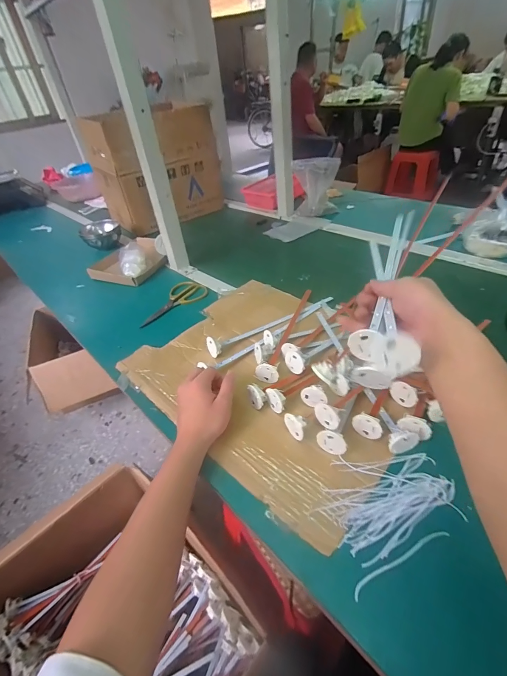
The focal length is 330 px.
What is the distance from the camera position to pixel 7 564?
0.776 meters

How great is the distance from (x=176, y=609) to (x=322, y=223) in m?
1.115

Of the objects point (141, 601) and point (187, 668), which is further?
point (187, 668)

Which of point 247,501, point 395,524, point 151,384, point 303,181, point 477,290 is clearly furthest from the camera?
point 303,181

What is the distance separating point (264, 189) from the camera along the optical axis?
1.280 metres

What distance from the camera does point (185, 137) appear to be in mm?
1089

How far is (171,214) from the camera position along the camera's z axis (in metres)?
0.810

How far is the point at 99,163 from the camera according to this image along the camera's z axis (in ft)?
3.656

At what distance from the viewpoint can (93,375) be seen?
1.506 metres

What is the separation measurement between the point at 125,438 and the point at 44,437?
1.367 ft

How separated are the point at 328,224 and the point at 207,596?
3.479 ft

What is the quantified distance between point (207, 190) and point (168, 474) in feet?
3.684

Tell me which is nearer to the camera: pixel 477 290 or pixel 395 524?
pixel 395 524

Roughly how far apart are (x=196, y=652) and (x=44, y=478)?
39.97 inches

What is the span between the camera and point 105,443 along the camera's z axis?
1.463 metres

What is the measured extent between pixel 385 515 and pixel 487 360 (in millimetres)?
206

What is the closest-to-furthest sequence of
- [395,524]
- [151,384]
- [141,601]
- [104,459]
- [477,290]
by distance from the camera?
[141,601] < [395,524] < [151,384] < [477,290] < [104,459]

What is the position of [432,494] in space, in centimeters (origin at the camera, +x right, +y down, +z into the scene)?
(20.5, 17.9, 37.4)

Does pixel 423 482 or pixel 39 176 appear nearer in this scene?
pixel 423 482

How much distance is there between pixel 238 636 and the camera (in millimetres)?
714

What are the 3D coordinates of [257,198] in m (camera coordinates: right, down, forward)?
(0.017, -0.533, 1.251)

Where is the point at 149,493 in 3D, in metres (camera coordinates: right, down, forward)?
(-0.118, 0.177, 0.371)

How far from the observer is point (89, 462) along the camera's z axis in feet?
4.592
